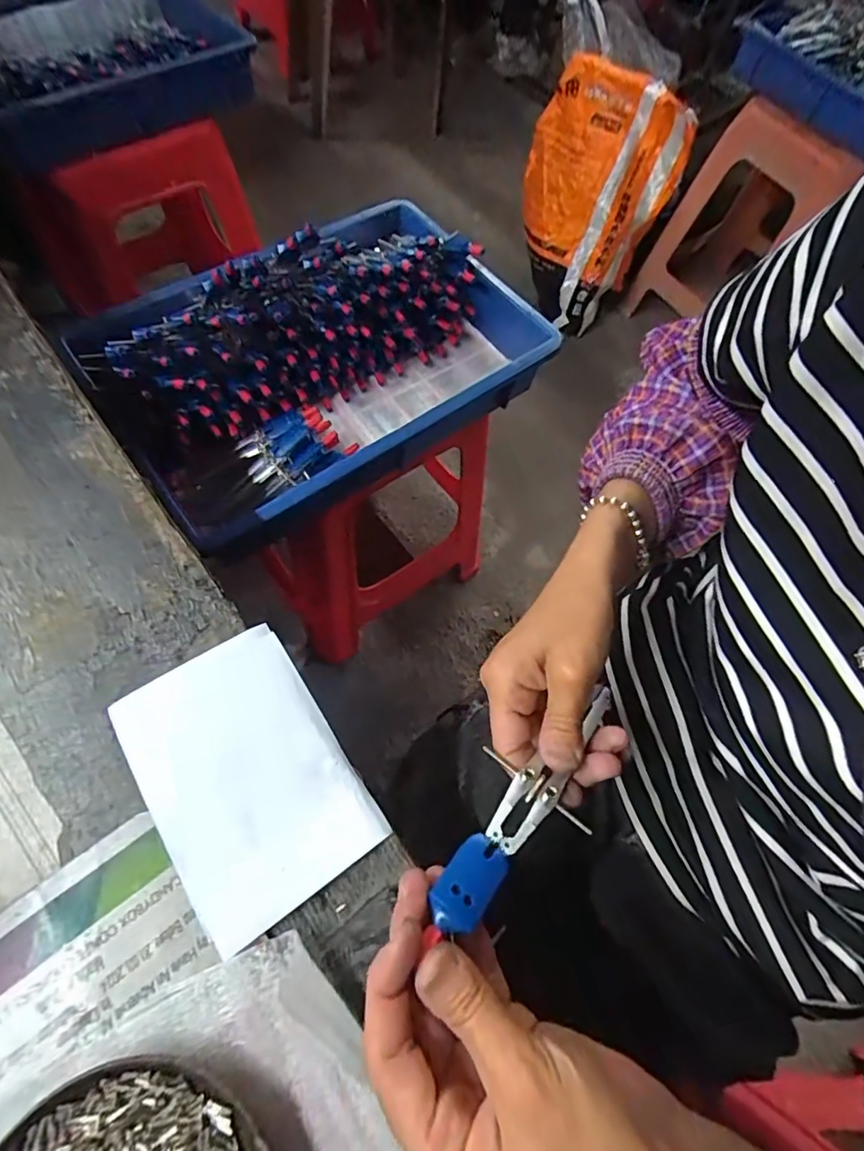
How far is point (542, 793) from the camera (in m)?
0.249
